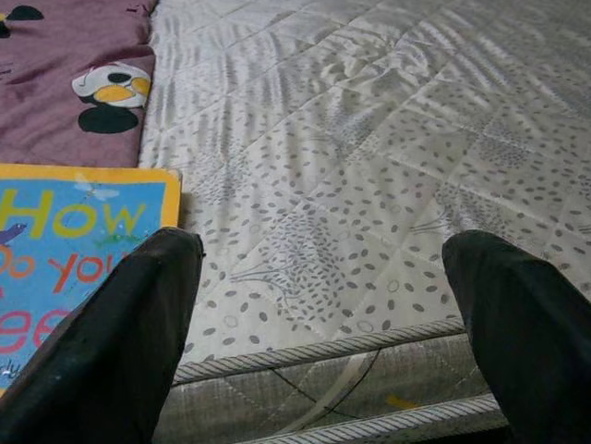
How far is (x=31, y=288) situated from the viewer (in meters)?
0.255

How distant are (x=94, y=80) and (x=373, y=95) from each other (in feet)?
1.101

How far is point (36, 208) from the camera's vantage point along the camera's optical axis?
29.1cm

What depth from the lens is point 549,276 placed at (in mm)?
70

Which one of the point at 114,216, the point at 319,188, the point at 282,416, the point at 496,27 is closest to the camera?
the point at 282,416

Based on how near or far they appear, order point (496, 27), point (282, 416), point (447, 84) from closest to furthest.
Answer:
point (282, 416) → point (447, 84) → point (496, 27)

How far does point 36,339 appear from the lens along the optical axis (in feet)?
0.769

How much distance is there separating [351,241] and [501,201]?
15.0 centimetres

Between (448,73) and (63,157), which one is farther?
(448,73)

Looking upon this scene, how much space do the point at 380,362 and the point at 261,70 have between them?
410 millimetres

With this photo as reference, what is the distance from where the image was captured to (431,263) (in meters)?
0.299

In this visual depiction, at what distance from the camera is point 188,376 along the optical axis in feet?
0.791

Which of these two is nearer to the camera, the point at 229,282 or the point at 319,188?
the point at 229,282

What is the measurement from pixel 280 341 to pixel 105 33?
20.22 inches

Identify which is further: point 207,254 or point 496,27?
point 496,27

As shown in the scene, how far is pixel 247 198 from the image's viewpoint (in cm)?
35.2

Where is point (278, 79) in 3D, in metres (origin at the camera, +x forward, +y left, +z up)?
(0.499, 0.023, 0.184)

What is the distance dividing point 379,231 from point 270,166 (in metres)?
0.129

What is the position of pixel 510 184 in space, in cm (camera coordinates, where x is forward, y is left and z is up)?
(35.8, -20.4, 3.2)

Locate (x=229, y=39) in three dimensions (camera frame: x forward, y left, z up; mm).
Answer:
(582, 103, 276)

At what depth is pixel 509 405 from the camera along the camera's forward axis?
0.075 metres

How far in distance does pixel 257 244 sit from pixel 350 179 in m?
0.115

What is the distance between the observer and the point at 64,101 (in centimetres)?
41.6
